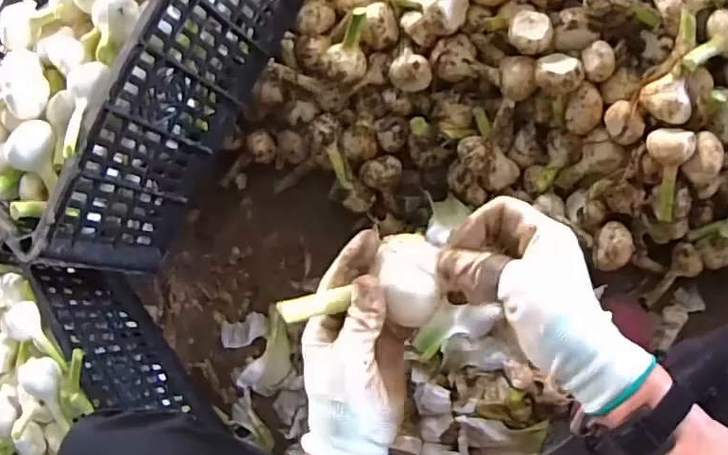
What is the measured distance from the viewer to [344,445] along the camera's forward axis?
1.185ft

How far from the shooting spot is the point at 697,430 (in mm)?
303

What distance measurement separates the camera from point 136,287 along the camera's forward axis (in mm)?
837

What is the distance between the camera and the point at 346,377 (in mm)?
358

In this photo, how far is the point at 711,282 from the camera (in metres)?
0.629

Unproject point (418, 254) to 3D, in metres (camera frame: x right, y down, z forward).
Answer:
(0.035, 0.018, 0.377)

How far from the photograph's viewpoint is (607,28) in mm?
588

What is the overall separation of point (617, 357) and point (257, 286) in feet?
1.938

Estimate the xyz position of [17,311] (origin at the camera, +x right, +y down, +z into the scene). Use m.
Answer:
(-0.420, 0.113, 0.611)

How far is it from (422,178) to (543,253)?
1.319ft

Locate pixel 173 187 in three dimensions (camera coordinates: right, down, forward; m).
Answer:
(-0.234, -0.045, 0.687)

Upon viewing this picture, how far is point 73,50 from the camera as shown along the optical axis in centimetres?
58.9

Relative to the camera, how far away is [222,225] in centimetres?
82.3

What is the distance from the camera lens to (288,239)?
0.824 meters
